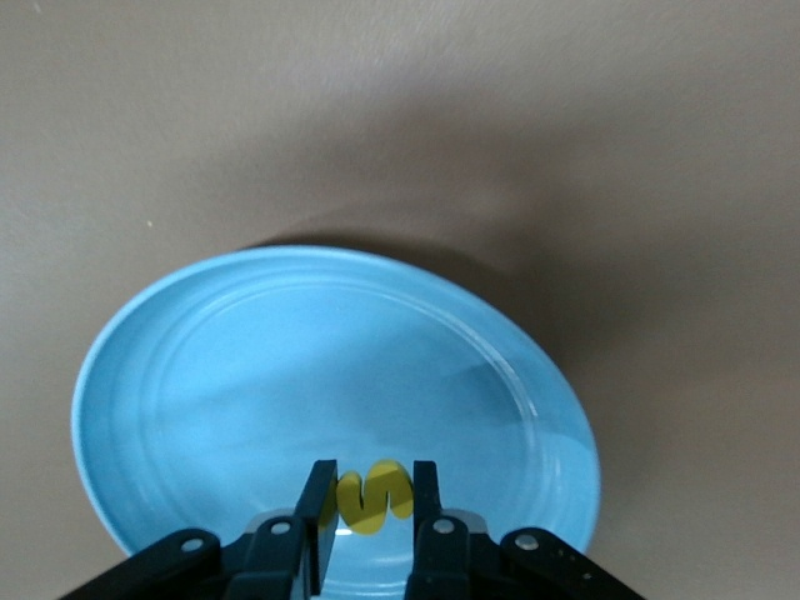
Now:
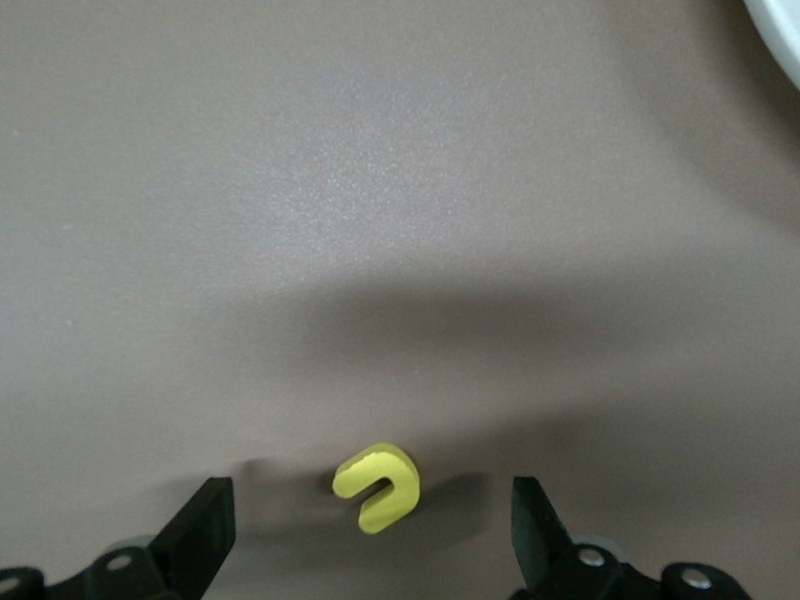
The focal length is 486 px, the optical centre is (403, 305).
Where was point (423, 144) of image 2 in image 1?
out of view
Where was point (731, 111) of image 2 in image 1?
out of view
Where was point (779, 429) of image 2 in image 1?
out of view
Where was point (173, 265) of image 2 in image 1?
out of view
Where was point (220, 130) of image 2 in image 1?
out of view
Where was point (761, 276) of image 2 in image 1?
out of view
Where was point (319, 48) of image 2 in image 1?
out of view
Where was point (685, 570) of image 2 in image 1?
on the gripper
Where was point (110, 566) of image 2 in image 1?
on the gripper
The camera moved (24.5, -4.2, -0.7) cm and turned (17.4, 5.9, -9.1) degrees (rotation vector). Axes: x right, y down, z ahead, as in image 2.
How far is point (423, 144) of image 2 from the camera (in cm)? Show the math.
Match in image 1: out of view, so can't triangulate
Estimated depth: about 14.9 cm
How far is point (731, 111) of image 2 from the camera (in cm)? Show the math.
Match in image 1: out of view, so can't triangulate
Estimated depth: about 14.5 cm
